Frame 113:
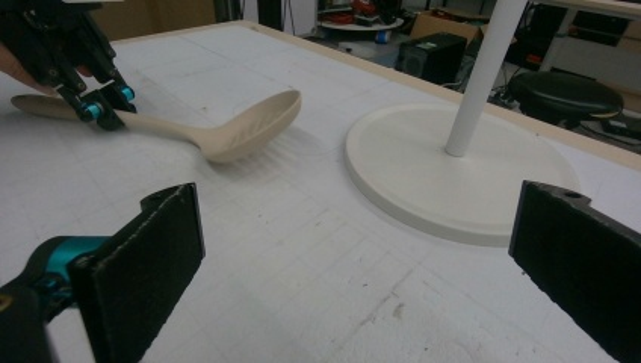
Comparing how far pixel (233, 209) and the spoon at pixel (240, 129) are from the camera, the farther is the spoon at pixel (240, 129).
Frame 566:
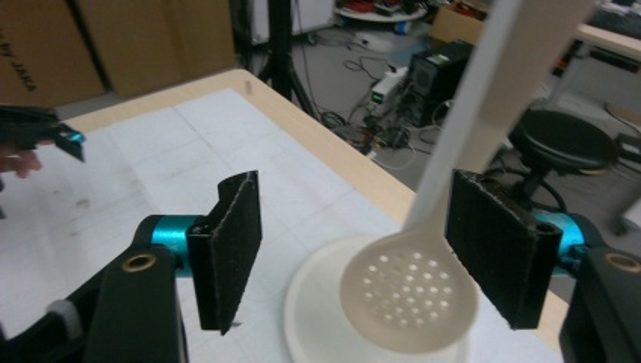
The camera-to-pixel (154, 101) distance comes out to 68.3 centimeters.
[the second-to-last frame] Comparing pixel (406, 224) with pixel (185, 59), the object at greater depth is pixel (185, 59).
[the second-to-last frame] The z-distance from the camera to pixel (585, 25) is 149.3 centimeters.
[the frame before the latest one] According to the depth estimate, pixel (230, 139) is 31.6 centimeters from the camera.
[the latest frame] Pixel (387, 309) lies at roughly 26.3 centimeters from the camera.
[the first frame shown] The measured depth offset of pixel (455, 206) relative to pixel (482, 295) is 4.5 centimeters.
